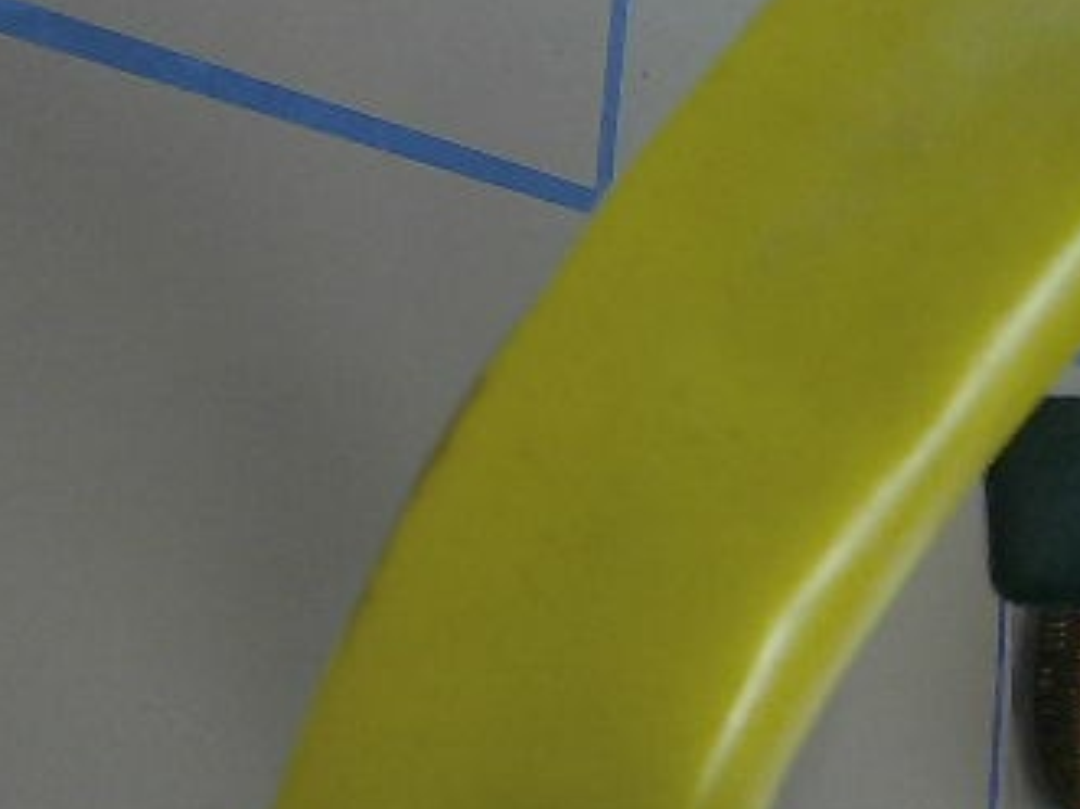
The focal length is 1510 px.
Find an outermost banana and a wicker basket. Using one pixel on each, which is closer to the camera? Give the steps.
Outermost banana: pixel (977, 112), depth: about 9.8 cm
Wicker basket: pixel (1071, 634), depth: about 84.2 cm
Compare the depths: 9.8 < 84.2
Closer to the camera: outermost banana
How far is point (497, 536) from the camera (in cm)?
10.3
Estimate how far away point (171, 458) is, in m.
0.433
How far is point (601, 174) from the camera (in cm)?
57.9
